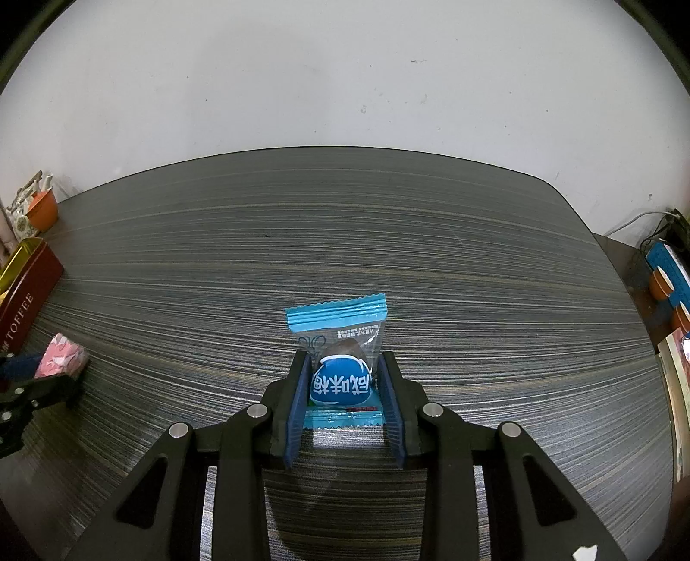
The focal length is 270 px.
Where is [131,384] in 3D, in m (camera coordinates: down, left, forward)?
(0.050, 0.116, 0.104)

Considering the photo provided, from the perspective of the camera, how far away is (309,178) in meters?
0.23

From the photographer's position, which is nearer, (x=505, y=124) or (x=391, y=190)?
(x=391, y=190)

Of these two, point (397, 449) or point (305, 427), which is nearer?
point (397, 449)

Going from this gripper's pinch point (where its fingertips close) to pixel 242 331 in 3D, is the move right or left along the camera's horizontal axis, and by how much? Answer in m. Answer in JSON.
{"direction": "left", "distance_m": 0.052}

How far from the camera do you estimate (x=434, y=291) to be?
0.14m

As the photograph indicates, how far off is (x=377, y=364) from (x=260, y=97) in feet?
1.12

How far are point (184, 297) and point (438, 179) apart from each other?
0.772 feet

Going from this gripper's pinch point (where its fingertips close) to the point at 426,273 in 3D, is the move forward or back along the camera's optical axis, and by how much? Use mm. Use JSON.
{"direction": "forward", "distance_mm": 20}

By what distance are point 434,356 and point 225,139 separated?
37.5cm

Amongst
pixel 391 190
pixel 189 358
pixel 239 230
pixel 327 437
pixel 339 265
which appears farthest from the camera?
pixel 391 190

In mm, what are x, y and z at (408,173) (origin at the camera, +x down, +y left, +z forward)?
(-116, -62, 234)

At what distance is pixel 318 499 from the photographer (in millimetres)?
79

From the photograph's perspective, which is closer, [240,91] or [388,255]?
[388,255]

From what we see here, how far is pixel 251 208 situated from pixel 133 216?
0.533 feet

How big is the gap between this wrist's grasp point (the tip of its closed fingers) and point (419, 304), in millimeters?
49

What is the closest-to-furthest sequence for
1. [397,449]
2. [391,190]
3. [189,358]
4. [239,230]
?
[397,449]
[189,358]
[239,230]
[391,190]

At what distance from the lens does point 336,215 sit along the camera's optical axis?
0.19 m

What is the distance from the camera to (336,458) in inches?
3.52

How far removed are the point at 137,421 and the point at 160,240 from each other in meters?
0.15

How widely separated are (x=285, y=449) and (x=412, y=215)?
6.81 inches

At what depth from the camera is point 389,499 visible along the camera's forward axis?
7.8 centimetres

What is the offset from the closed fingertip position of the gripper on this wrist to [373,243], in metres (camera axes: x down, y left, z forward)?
(-0.068, -0.018, 0.037)

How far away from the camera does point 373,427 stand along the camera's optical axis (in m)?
0.10

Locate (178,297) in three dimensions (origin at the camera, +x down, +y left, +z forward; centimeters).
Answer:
(0.3, 10.2, 14.2)

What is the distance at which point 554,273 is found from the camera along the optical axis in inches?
5.83

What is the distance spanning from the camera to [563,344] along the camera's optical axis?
0.11 meters
